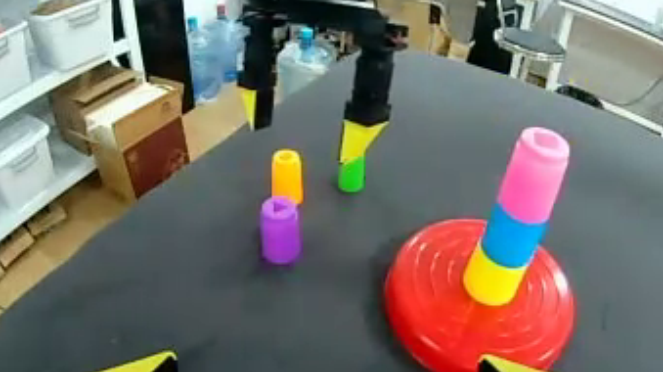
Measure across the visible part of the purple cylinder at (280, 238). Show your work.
Actual size: about 6.2 cm
Edges: (280, 196), (280, 263)
Size in pixels = 263 - 196 = 67 px
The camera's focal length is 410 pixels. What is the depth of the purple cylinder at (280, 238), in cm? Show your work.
Depth = focal length * actual size / size in pixels = 410 * 6.2 / 67 = 37.9 cm
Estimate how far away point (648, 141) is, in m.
0.663
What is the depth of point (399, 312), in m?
0.322
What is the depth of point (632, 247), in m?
0.420
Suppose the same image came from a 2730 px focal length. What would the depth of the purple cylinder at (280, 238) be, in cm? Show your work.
Depth = focal length * actual size / size in pixels = 2730 * 6.2 / 67 = 252.6 cm
